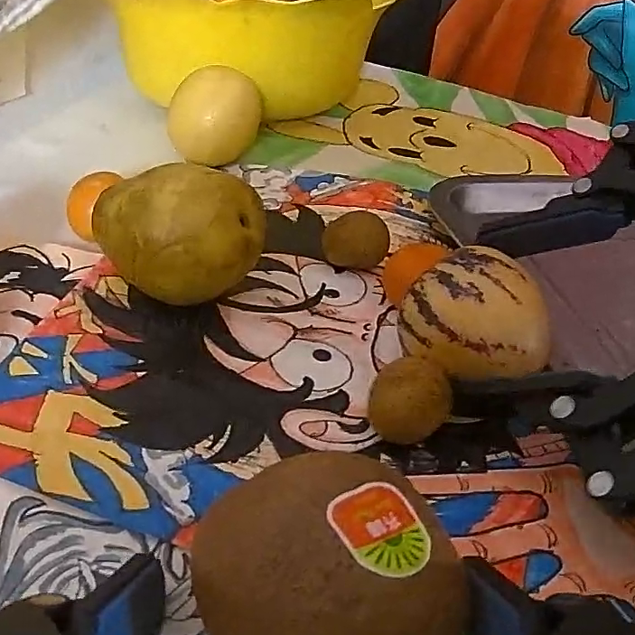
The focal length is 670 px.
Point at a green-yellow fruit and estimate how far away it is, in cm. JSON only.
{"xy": [183, 228], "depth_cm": 22.9}
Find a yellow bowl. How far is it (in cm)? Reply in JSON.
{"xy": [303, 50], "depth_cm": 36.8}
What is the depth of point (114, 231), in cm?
23.9
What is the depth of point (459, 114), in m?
0.494
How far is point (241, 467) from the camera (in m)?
0.199
